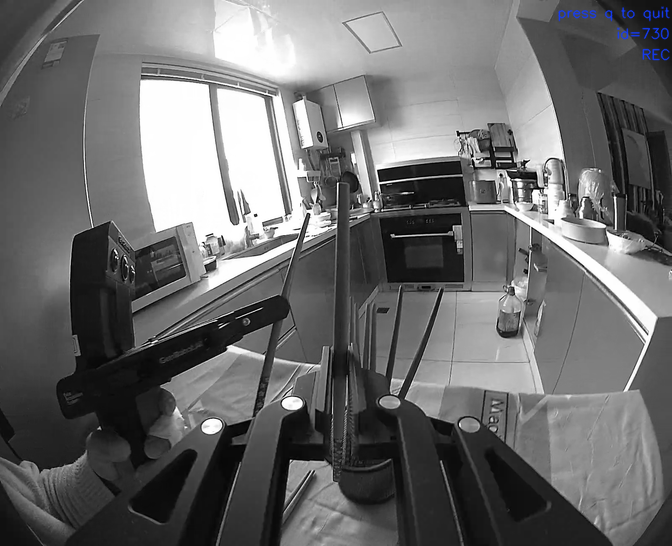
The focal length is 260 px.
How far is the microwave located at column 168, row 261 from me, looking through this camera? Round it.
82 cm
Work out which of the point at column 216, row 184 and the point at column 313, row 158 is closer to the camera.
the point at column 216, row 184
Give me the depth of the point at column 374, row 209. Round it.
248 cm
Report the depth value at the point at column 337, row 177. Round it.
267 cm
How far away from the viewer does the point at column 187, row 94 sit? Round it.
120 cm
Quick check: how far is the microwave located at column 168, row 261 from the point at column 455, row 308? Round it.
201 cm
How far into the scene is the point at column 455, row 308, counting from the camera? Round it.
199 cm
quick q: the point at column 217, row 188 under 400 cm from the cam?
yes
